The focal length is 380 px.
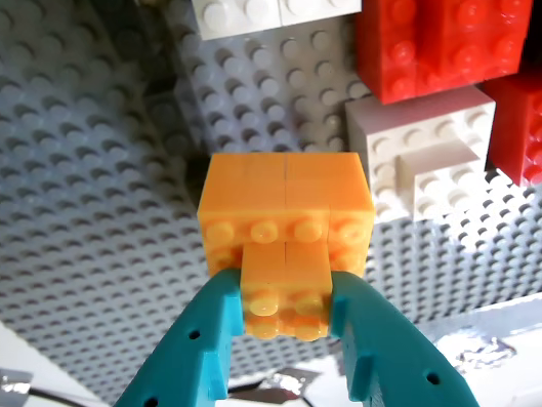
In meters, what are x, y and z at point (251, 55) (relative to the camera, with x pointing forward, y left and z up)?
(0.099, 0.005, 0.038)

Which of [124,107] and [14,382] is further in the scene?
[14,382]

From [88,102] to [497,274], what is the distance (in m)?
0.181

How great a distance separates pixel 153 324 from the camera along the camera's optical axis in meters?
0.173

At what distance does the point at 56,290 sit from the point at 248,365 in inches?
4.30

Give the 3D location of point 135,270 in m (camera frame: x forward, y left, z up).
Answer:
(0.147, 0.053, -0.026)

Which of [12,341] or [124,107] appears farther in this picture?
[12,341]

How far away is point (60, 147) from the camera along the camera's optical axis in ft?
0.359

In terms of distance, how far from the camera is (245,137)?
11.3 centimetres

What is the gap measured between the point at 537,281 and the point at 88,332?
0.692ft

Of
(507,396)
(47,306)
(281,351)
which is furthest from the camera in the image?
(507,396)

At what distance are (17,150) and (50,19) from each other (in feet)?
0.126

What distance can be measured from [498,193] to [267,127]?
92mm

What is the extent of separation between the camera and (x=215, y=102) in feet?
0.338

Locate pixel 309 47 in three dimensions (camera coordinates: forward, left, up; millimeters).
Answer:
(101, -10, 40)

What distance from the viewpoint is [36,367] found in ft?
0.588

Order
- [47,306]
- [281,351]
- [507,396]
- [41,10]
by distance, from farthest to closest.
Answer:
[507,396] > [281,351] > [47,306] > [41,10]

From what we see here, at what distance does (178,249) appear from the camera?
0.144m

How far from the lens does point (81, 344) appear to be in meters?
0.172

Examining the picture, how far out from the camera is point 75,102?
10.2cm

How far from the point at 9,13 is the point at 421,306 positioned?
0.193 m

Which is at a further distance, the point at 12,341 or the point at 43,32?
the point at 12,341

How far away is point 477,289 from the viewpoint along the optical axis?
0.188m
